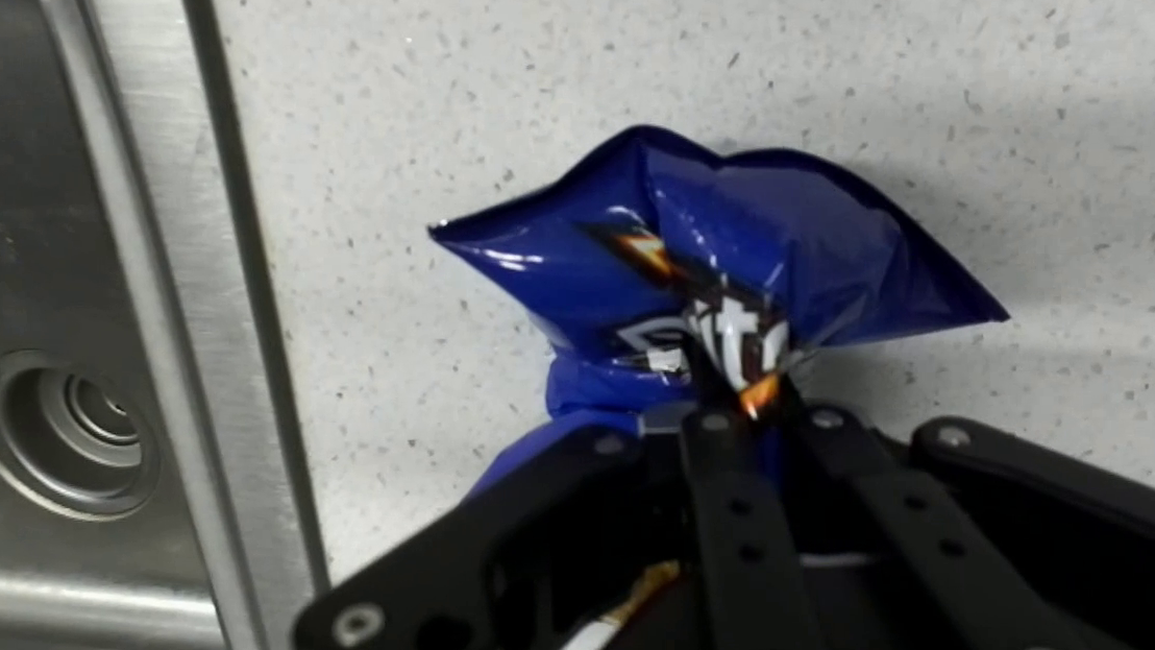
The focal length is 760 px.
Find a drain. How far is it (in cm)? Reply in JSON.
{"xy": [66, 435], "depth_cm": 47.2}
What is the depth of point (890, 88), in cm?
18.3
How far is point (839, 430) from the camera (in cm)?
12.4
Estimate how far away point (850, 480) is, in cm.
10.3
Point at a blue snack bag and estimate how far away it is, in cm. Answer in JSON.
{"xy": [746, 253], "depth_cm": 13.4}
